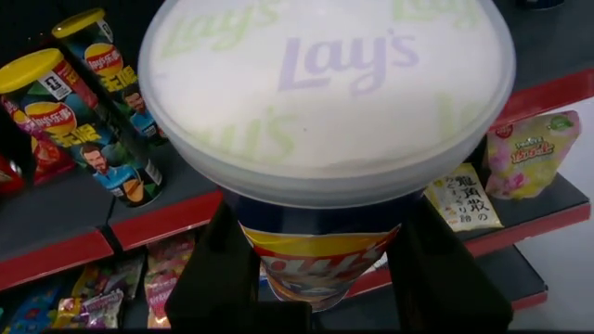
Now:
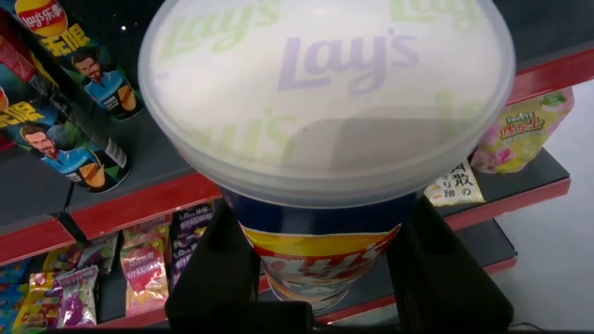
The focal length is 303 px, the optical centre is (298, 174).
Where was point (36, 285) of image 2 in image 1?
[65, 310]
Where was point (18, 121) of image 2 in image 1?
[80, 141]
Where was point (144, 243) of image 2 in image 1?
[167, 269]
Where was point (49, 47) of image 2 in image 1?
[106, 85]
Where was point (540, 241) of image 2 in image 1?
[573, 275]
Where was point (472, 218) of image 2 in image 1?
[491, 244]
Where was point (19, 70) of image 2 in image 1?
[87, 98]
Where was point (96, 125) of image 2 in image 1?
[139, 147]
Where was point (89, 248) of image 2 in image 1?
[115, 275]
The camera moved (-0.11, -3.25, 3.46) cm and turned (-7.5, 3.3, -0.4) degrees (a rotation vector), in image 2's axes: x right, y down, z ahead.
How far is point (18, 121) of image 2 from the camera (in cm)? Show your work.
In image 1: (80, 141)
Lens distortion: small
Corrected for the turn = (80, 141) rotated by (7.5, -3.3, 0.4) degrees = (47, 96)
Disparity in x = 47 - 18 = 29 px
Pixels from centre = 47 - 298 = -251 px
Depth = (focal length * move right - pixels from centre * move ahead) / disparity = (303 * (-0.11) - (-251) * 3.46) / 29 = (-33.33 - (-868.46)) / 29 = 835.13 / 29 = 28.8 cm
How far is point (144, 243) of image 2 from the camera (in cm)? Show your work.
In image 1: (167, 269)
Lens distortion: small
Corrected for the turn = (167, 269) rotated by (7.5, -3.3, 0.4) degrees = (150, 228)
Disparity in y = 228 - 243 = -15 px
Pixels from centre = 228 - 174 = 54 px
Depth = (focal length * move down - pixels from centre * move ahead) / disparity = (303 * (-3.25) - 54 * 3.46) / (-15) = (-984.75 - 186.84) / (-15) = -1171.59 / (-15) = 78.1 cm
